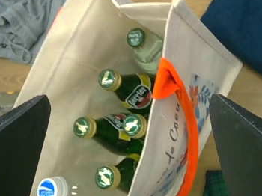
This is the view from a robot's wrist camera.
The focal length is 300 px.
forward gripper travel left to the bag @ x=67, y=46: 0.171 meters
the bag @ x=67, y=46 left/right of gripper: Left
